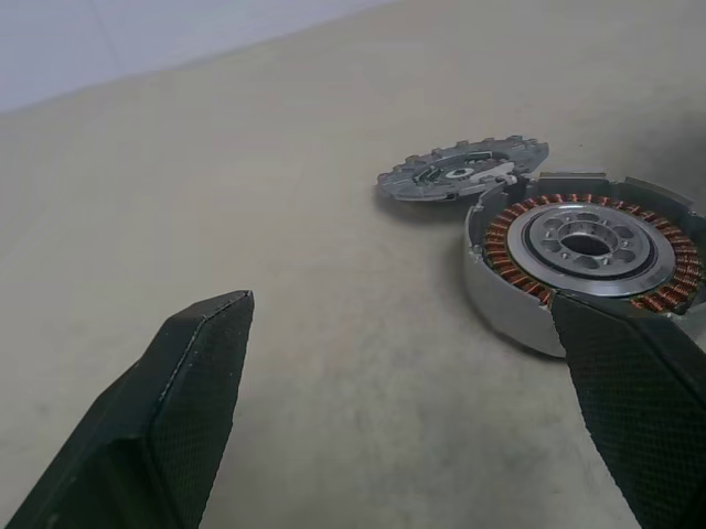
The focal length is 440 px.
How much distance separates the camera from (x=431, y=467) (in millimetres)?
109

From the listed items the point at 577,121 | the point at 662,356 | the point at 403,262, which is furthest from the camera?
the point at 577,121

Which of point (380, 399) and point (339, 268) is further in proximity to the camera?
point (339, 268)

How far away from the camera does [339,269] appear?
0.173 meters

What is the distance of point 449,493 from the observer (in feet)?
0.340

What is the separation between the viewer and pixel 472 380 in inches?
5.07

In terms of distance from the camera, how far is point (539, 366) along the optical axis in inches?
5.13

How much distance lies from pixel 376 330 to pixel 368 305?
12 mm

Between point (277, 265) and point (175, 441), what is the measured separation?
0.120m

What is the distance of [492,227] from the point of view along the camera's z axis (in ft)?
0.487

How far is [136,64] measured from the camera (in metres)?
0.432

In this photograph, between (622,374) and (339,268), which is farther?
(339,268)

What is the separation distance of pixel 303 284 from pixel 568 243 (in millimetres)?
95

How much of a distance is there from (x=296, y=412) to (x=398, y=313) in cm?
5.0

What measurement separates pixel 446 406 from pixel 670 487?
63mm

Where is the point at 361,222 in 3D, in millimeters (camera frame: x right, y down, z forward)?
(4, -20, 195)

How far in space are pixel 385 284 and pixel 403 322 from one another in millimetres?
20

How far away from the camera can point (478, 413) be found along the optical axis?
0.119 metres

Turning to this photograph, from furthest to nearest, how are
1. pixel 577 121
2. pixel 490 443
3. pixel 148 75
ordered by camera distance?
pixel 148 75
pixel 577 121
pixel 490 443

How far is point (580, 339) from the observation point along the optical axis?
8.6 centimetres

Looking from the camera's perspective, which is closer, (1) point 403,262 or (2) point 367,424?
(2) point 367,424

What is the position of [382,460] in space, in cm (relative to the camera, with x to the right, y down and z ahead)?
(0.8, 5.0, 11.2)

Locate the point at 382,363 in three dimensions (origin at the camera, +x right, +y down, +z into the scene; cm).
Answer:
(0.9, 3.0, 13.6)
